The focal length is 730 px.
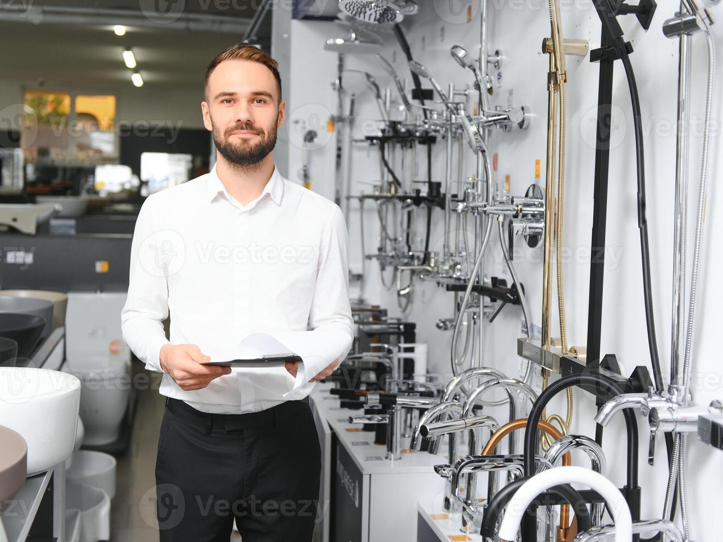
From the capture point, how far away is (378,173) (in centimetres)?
409

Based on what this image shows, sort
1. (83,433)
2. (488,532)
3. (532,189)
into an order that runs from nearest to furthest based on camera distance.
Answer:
(488,532) → (532,189) → (83,433)

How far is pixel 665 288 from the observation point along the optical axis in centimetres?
154

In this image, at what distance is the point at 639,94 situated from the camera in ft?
5.47

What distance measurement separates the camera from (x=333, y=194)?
413 cm

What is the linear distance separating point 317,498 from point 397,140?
6.61ft

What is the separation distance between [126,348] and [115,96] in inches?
313

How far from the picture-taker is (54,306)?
120 inches

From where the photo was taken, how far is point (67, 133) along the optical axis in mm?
11442

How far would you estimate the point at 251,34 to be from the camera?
564cm

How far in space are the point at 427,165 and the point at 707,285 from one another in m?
1.92

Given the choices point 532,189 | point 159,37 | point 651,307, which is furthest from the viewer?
point 159,37

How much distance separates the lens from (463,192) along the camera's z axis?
8.87 feet

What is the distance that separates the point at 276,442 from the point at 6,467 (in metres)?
0.58

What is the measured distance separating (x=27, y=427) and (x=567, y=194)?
144cm

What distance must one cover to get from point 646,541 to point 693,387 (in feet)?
1.06

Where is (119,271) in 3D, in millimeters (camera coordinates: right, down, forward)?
(-1597, 6, 4816)

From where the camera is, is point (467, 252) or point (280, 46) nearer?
point (467, 252)

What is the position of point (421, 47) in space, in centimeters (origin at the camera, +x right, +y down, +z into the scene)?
(28, -104, 344)

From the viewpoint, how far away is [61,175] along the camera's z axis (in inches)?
454

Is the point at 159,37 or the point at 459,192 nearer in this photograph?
the point at 459,192

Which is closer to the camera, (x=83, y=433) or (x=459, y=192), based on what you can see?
(x=459, y=192)

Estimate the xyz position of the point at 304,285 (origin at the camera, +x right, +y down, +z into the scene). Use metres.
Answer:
(-0.13, 0.03, 1.71)
